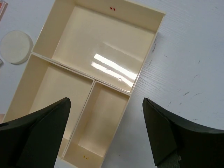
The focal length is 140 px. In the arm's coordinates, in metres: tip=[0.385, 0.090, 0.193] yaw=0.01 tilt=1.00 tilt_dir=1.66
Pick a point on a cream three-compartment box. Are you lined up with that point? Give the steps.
Cream three-compartment box: at (63, 66)
Where the gripper would land if lowered straight down: (118, 100)
Gap right in the image ≈ -0.104 m
Gap up in the image ≈ 0.066 m
Image right, in the arm's axes = (cos(yaw), sin(yaw)) = (cos(0.01), sin(0.01)) = (1.000, 0.010)
Image up, in the arm's axes = (-sin(yaw), cos(yaw)) = (-0.010, 1.000)
Move = gap right × image right + gap up × image up = -0.104 × (1.000, 0.010) + 0.066 × (-0.010, 1.000) = (-0.105, 0.065) m
Goal = tip + move = (0.385, 0.090) + (-0.105, 0.065) = (0.280, 0.155) m
Distance to move = √((-0.105)² + 0.065²) = 0.123 m
Lined up (within 0.02 m)? 0.123 ≥ 0.02, so no
